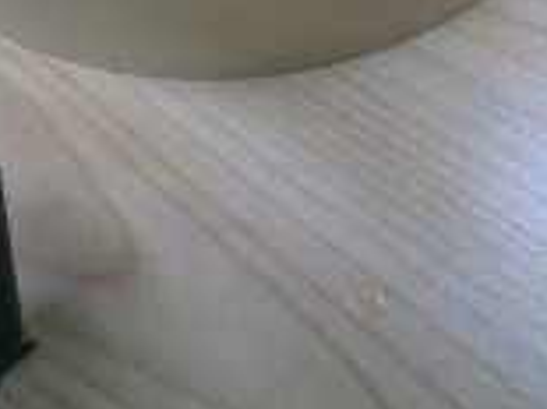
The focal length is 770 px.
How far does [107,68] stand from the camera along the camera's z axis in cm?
11.0

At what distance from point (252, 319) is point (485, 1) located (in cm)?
5.9

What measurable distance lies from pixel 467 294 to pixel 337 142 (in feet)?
0.088

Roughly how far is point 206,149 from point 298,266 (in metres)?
0.021

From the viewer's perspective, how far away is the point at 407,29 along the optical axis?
0.107 metres

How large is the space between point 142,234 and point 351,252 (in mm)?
27

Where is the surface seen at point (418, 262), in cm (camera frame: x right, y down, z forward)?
(1.9, 0.7, 9.9)

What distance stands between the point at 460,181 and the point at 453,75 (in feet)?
0.054

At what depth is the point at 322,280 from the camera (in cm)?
9.8

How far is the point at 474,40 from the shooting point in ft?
0.361

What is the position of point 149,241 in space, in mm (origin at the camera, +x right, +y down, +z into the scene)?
(-16, 5, 102)

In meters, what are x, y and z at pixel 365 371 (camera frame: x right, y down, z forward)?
(0.011, 0.020, 0.094)

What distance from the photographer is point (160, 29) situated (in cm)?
9.7

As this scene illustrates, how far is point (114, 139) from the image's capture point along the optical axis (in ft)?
0.353

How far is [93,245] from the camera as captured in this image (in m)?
0.102

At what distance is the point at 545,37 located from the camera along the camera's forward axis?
110mm

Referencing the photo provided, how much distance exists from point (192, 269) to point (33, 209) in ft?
0.077

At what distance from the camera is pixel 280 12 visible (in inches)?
3.71
